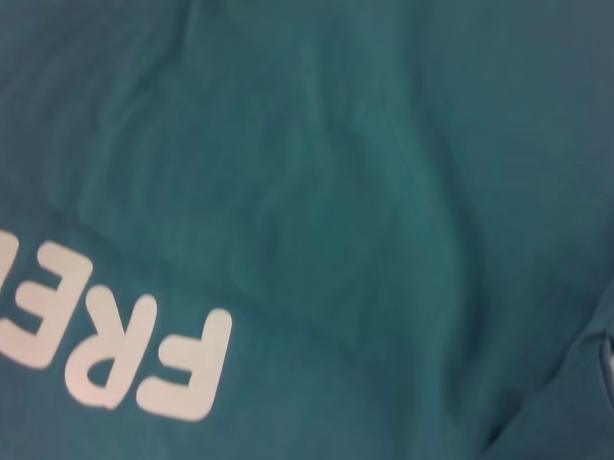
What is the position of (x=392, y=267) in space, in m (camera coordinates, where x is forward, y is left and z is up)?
(0.267, -0.037, -0.016)

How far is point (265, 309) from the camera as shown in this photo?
0.270 meters

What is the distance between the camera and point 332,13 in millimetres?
320

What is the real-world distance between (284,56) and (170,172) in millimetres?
83

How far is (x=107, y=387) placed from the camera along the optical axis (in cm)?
26.8

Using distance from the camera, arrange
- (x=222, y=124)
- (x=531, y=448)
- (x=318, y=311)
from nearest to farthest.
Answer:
(x=531, y=448), (x=318, y=311), (x=222, y=124)

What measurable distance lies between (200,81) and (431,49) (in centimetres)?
11.7

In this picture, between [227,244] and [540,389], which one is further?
[227,244]

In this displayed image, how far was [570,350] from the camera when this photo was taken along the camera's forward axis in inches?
9.54

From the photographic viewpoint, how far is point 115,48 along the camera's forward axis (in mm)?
332

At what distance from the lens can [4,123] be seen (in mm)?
325

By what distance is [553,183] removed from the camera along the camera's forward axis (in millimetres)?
270

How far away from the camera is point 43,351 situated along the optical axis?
0.914 feet

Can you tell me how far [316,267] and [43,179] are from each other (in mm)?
146

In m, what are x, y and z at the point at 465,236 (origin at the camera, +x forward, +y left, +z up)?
(0.266, -0.069, -0.003)

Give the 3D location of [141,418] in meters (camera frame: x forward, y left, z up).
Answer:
(0.261, 0.069, -0.079)

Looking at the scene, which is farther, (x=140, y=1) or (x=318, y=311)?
(x=140, y=1)

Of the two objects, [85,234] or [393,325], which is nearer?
[393,325]

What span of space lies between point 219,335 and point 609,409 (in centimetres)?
15.8

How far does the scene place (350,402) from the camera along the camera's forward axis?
0.822 feet

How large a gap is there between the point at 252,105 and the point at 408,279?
118mm

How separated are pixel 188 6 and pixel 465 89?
6.08 inches

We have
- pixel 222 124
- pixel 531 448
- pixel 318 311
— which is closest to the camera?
pixel 531 448
